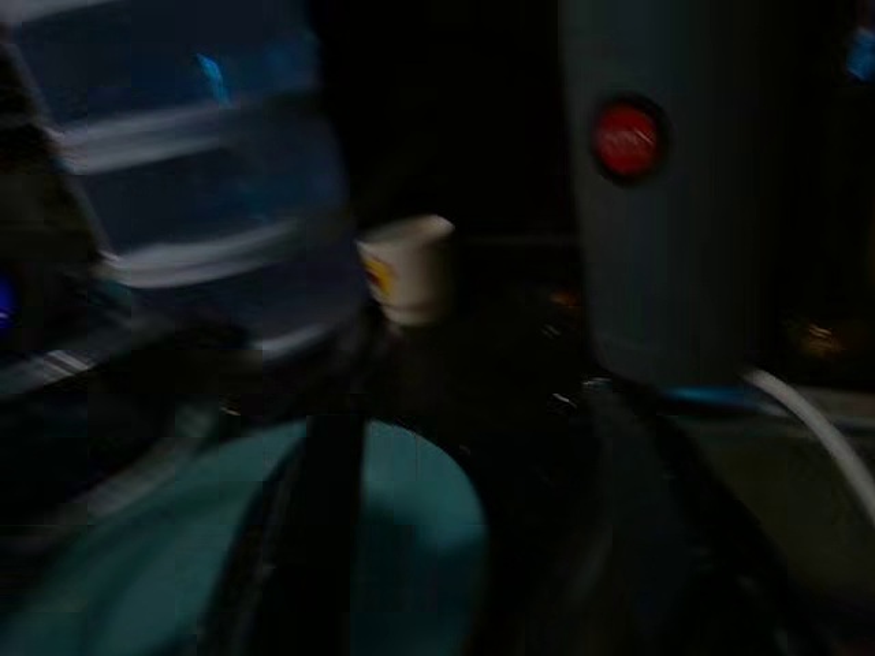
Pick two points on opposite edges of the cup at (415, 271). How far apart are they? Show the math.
Real size ≈ 8.1 cm
Opposite edges: (369, 285), (452, 261)
Size in pixels = √((452 − 369)² + (285 − 261)²) = 86 px
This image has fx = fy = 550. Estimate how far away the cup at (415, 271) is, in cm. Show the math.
Distance = focal length × real size ÷ size in pixels = 550 × 8.1 ÷ 86 = 51.8 cm
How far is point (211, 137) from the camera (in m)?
0.44
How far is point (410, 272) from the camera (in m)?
0.49
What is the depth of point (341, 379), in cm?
44.7
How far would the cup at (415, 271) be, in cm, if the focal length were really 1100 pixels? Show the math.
Distance = focal length × real size ÷ size in pixels = 1100 × 8.1 ÷ 86 = 103.6 cm
